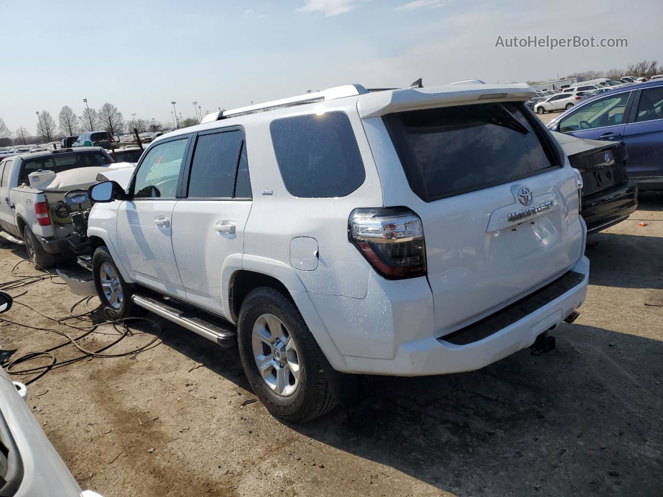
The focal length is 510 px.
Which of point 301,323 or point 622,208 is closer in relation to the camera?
point 301,323

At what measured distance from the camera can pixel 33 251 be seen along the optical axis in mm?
8180

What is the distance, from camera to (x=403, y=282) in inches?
95.3

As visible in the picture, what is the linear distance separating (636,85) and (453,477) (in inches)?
281

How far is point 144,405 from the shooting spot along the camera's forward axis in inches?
146

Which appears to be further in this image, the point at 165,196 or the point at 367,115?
the point at 165,196

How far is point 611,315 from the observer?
4.25 m

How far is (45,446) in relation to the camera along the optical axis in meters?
1.61

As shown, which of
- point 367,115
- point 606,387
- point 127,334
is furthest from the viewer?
point 127,334

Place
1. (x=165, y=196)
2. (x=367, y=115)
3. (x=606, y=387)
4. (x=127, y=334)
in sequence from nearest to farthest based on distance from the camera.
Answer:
(x=367, y=115), (x=606, y=387), (x=165, y=196), (x=127, y=334)

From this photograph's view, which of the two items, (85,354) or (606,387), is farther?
(85,354)

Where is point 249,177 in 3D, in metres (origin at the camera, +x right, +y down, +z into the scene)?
(-0.53, -0.46, 3.26)

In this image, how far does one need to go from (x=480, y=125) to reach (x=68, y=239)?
663cm

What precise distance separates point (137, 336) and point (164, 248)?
1452mm

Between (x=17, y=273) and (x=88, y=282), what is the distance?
11.6 feet

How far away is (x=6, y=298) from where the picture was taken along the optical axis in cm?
250

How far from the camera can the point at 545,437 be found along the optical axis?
9.25ft

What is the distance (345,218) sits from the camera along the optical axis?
255 centimetres

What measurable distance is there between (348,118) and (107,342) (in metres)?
3.67

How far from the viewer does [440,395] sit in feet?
11.0

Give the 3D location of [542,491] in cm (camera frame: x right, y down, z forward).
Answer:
(101, 116, 243)

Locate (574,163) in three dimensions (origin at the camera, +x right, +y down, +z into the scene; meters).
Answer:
(2.47, -0.86, 5.15)

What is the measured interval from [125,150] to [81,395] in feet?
32.9
